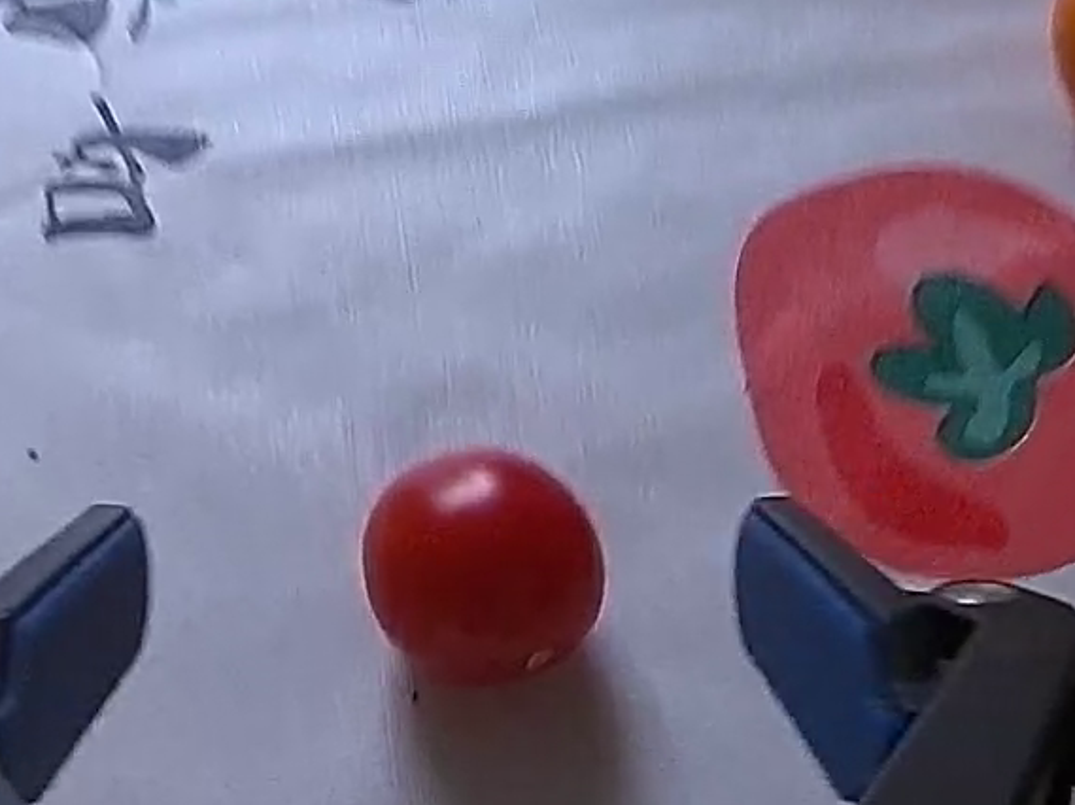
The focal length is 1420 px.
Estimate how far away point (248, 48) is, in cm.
29.1
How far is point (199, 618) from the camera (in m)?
0.201
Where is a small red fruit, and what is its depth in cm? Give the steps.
Location: (482, 560)
Opposite edges: (365, 586), (600, 547)
Apparent span = √((600 − 365)² + (586 − 547)²) = 238 px
Actual span ≈ 3.2 cm
Depth = focal length × actual span / apparent span = 1420 × 3.2 / 238 = 19.1 cm
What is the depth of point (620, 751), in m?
0.183
